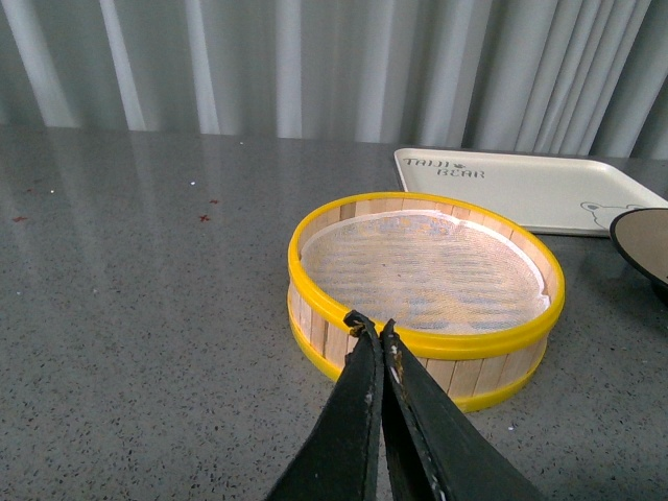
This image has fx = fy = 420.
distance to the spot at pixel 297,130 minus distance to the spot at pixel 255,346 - 44.4 centimetres.
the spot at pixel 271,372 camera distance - 30.7 centimetres.
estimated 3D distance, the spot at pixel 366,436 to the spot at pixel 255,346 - 27.5 centimetres.
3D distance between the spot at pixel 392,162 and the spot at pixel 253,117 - 28.4 centimetres.
